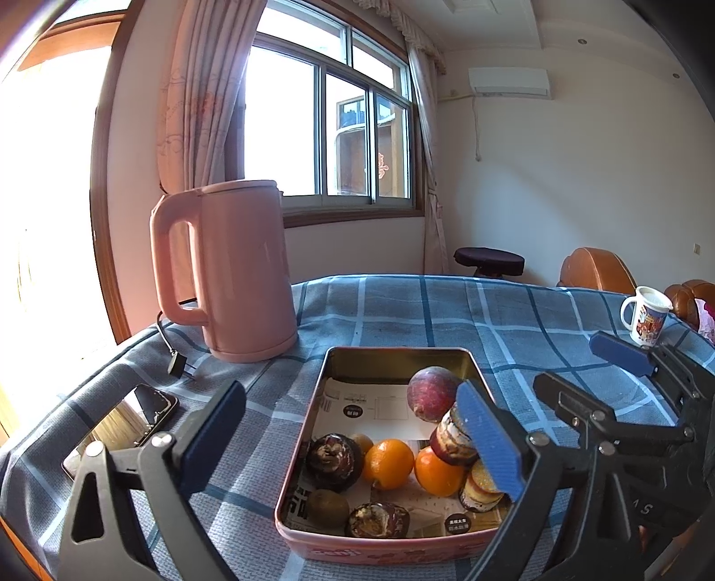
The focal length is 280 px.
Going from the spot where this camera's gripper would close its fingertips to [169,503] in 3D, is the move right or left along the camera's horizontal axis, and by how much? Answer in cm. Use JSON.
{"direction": "left", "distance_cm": 4.4}

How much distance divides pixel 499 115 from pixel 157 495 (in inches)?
113.82

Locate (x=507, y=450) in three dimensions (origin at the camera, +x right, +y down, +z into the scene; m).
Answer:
(0.051, 0.047, 0.068)

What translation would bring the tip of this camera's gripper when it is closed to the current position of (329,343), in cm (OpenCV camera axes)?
(-2.8, 1.7, 24.5)

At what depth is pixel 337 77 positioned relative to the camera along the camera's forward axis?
1290 mm

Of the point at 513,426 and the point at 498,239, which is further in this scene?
the point at 498,239

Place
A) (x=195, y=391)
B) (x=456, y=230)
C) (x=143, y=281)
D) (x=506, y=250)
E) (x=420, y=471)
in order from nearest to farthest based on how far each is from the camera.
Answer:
(x=420, y=471), (x=195, y=391), (x=143, y=281), (x=506, y=250), (x=456, y=230)

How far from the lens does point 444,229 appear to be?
8.330 ft

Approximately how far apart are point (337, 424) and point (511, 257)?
2195 mm

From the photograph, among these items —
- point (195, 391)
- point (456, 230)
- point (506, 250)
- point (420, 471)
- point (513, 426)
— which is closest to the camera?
point (513, 426)

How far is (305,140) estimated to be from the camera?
1294 millimetres

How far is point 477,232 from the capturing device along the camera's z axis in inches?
92.30

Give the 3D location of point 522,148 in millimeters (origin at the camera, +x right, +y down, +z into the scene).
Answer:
(1552, -1419, 1788)

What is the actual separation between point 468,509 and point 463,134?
2828 millimetres

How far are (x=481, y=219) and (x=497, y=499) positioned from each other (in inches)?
102.84

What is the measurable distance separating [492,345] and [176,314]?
417 mm

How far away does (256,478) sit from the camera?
0.171 meters

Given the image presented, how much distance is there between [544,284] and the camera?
2.062m

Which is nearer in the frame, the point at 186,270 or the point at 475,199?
the point at 186,270

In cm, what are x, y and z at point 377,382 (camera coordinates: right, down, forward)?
(3.1, 8.4, 29.2)

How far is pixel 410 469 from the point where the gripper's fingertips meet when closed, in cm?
9.7

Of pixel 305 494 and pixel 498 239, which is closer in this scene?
pixel 305 494

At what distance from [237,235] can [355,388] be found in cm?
22.1

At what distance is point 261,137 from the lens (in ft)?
3.556

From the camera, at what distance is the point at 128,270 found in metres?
0.712

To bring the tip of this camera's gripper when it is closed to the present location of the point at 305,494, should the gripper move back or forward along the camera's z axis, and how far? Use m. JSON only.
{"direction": "forward", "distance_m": 0.028}

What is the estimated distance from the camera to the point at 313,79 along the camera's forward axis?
3.874ft
